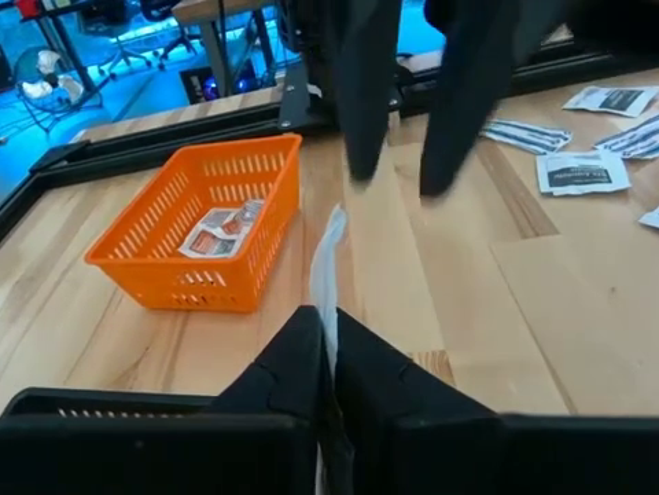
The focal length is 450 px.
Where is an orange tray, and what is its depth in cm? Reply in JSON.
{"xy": [181, 282], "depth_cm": 28.6}
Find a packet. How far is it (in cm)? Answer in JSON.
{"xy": [223, 231], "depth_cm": 36.4}
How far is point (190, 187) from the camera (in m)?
0.398
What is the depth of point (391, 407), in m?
0.061
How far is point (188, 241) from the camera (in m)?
0.364
